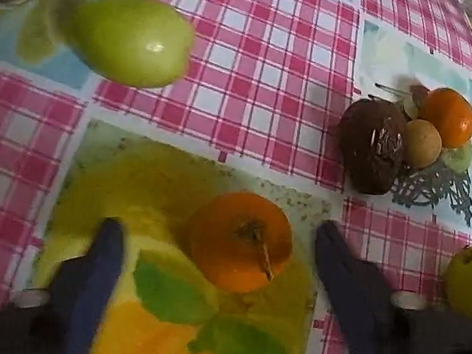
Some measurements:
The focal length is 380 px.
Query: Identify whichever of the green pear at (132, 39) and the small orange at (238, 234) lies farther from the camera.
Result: green pear
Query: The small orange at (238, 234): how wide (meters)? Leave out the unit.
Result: 0.034
